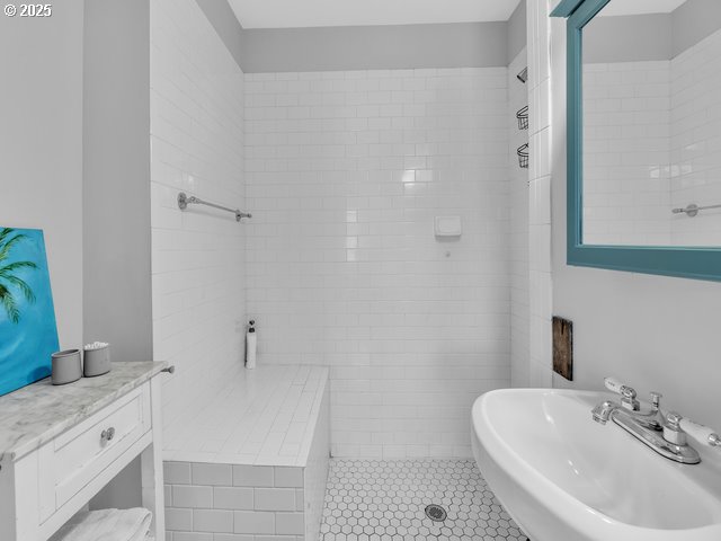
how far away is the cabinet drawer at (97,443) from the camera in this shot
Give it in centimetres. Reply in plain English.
Looking through the camera, the cabinet drawer at (97,443) is about 113.4 cm away.
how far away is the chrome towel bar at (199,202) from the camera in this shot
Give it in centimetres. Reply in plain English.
Looking through the camera, the chrome towel bar at (199,202) is about 170.6 cm away.
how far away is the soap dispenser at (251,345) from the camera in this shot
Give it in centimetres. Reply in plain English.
Looking through the camera, the soap dispenser at (251,345) is about 231.6 cm away.
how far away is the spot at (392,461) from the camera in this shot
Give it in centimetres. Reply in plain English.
Looking through the camera, the spot at (392,461) is about 231.6 cm away.
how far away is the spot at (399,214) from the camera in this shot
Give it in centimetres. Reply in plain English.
Looking through the camera, the spot at (399,214) is about 233.3 cm away.
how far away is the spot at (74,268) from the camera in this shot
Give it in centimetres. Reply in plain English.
Looking through the camera, the spot at (74,268) is about 149.1 cm away.
